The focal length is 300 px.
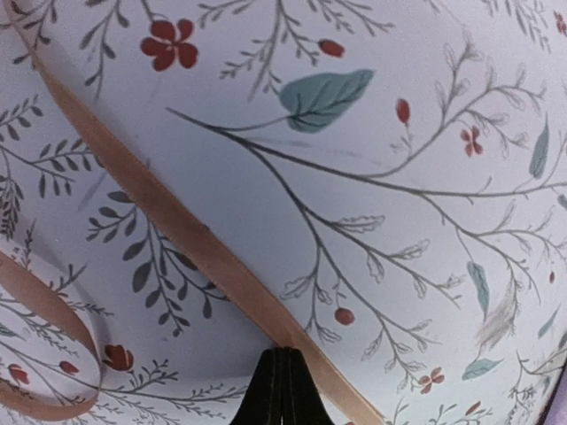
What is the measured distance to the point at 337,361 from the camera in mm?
100

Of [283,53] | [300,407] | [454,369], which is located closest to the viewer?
[300,407]

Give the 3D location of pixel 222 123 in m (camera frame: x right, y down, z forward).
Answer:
(-0.017, -0.024, 0.083)

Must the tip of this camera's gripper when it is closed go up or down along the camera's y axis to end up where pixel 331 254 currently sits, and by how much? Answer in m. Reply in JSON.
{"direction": "up", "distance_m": 0.037}

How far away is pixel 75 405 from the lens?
8.6 cm

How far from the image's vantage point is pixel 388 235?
9.6 cm

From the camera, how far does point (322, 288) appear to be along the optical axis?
9.4cm

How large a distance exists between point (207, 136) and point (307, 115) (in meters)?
0.030

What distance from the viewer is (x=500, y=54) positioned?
3.74 inches

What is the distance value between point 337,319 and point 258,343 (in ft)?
0.091

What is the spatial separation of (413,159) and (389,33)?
4.5cm

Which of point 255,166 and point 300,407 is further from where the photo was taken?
point 255,166

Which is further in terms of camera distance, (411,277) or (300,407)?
(411,277)

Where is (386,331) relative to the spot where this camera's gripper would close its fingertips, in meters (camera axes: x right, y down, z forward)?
(0.039, -0.006, 0.008)

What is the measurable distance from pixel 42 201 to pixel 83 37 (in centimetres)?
5.4

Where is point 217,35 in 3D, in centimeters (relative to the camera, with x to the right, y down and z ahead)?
(-1.9, -5.1, 7.9)

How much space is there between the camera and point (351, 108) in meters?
0.088

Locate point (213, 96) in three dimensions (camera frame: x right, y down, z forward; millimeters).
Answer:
(-19, -32, 81)

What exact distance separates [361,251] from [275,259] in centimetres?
2.8

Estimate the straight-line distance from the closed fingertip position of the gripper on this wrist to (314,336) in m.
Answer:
0.014

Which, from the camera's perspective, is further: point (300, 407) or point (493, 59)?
point (493, 59)

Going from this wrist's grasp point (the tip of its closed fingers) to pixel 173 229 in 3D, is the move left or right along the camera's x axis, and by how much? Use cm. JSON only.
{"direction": "left", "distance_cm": 3.2}

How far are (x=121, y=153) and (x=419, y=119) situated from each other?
0.313 ft

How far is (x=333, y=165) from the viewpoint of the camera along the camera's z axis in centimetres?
8.9

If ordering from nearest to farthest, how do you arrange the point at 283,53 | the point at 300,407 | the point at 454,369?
the point at 300,407 < the point at 283,53 < the point at 454,369

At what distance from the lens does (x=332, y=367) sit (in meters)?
0.099

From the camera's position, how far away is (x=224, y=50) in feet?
0.262
